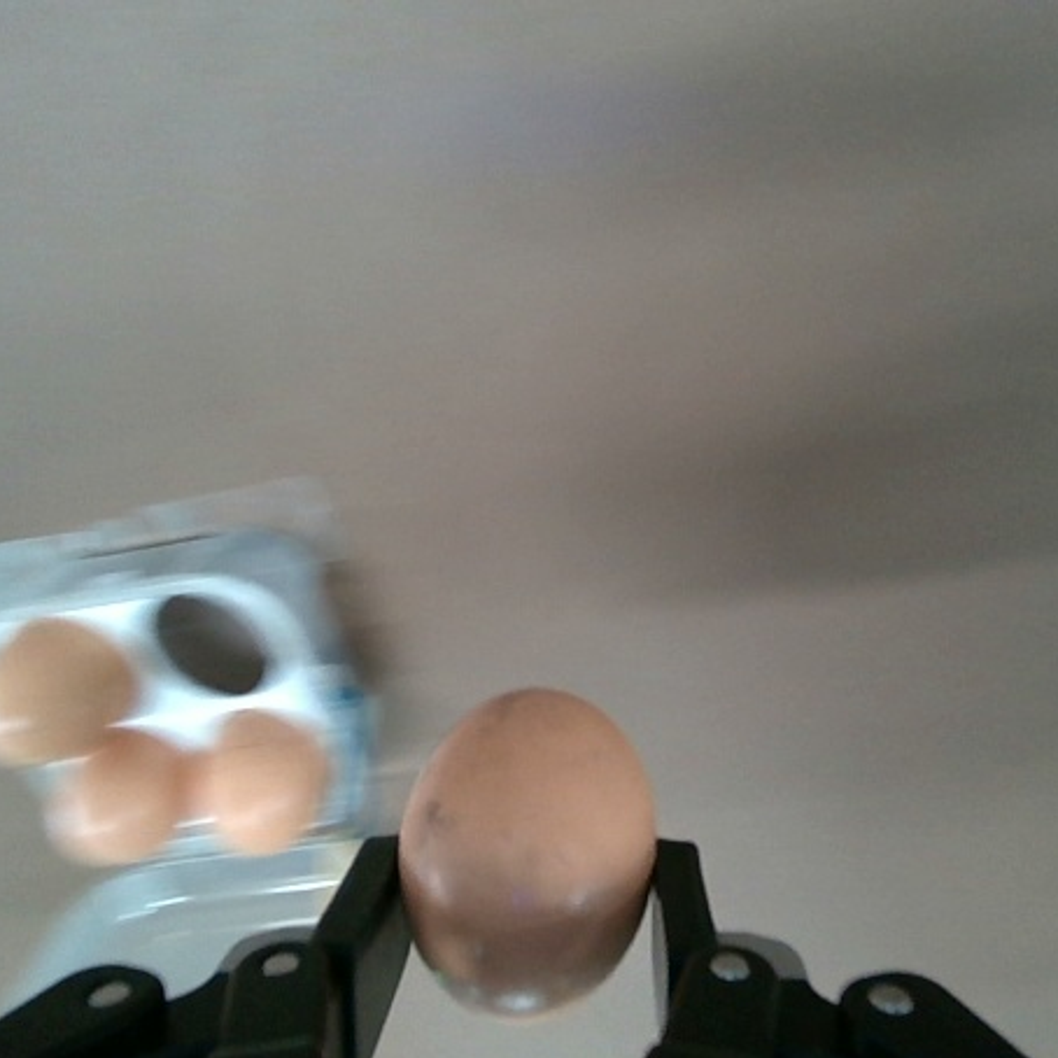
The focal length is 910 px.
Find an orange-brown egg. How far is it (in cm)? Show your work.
Location: (527, 837)
Edges: (529, 690), (529, 1017)
Size in the image = 1017 - 690 = 327 px
Actual size ≈ 5.0 cm
Depth = focal length × actual size / size in the image = 910 × 5.0 / 327 = 13.9 cm
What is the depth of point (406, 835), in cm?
14.4
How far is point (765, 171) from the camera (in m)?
0.223
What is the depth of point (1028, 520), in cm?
27.1
